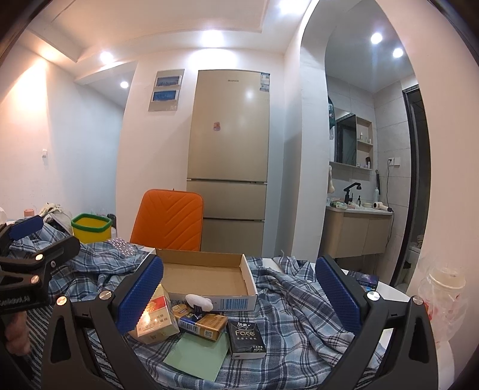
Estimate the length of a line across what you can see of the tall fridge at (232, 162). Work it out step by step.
Real span ≈ 51.1 cm
Endpoints: (188, 160), (267, 164)
Span in the image = √((267 − 188)² + (164 − 160)²) = 79 px
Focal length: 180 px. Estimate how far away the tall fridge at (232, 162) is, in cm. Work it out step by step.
Depth = focal length × real span ÷ span in the image = 180 × 51.1 ÷ 79 = 116.4 cm
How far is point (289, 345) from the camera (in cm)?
20.7
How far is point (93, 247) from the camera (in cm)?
38.0
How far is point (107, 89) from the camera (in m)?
2.036
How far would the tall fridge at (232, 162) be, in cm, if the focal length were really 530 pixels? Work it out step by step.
Depth = focal length × real span ÷ span in the image = 530 × 51.1 ÷ 79 = 342.8 cm
